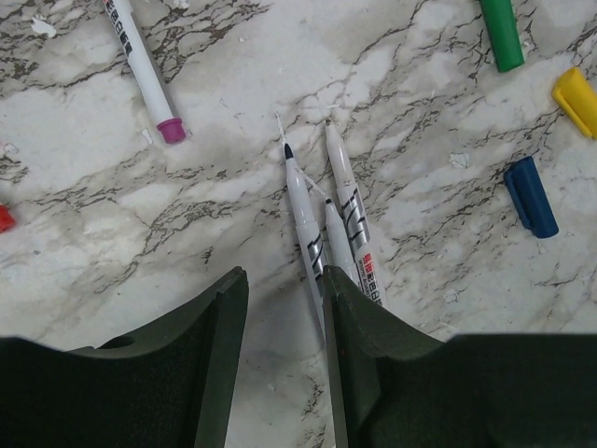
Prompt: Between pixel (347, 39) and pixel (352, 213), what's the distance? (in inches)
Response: Roughly 3.2 in.

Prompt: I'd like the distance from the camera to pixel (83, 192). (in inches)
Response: Roughly 5.9 in.

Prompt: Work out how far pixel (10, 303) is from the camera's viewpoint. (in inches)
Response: Roughly 5.7 in.

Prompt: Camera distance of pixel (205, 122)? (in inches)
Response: Roughly 6.2 in.

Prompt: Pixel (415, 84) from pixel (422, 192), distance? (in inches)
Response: Roughly 2.1 in.

